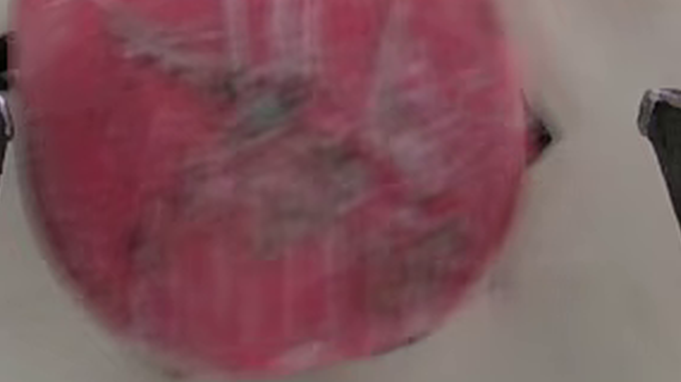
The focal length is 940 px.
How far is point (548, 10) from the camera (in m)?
0.117
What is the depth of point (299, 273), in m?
0.095
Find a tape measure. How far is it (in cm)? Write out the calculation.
Pixel: (275, 132)
Opposite edges: (29, 178), (519, 74)
Span in pixels = √((519 - 29)² + (178 - 74)²) = 501 px
Physical span ≈ 5.3 cm
Depth = focal length × physical span / span in pixels = 940 × 5.3 / 501 = 9.9 cm
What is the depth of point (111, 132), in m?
0.100
